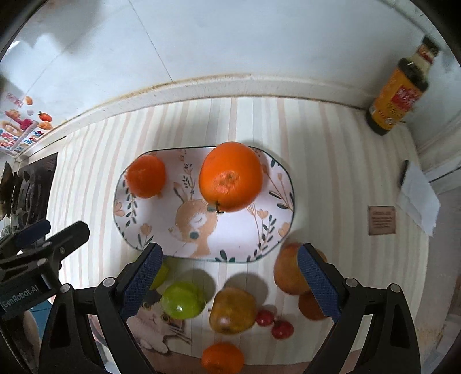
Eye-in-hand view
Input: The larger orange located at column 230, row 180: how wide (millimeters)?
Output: 77 mm or so.
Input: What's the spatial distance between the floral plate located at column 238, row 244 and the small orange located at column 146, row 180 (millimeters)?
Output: Estimated: 154 mm.
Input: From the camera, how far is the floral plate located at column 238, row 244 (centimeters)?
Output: 23.1 cm from the camera.
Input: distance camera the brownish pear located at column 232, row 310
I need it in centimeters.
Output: Estimated at 17.2 cm.
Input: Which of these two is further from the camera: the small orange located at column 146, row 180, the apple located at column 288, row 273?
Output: The small orange is further away.
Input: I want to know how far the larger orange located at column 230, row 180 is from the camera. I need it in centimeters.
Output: About 18.2 cm.
